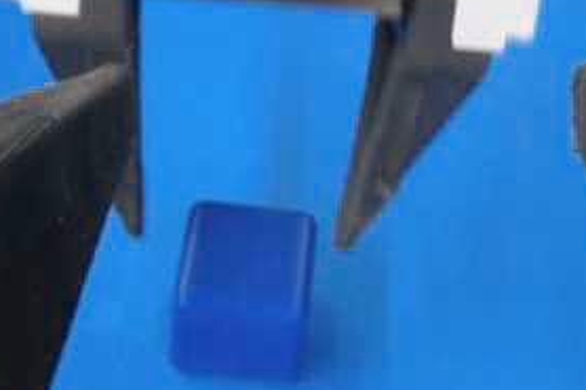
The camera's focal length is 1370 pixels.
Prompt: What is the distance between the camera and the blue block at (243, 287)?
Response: 399 millimetres from the camera.

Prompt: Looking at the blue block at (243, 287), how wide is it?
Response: Around 38 millimetres, I'd say.

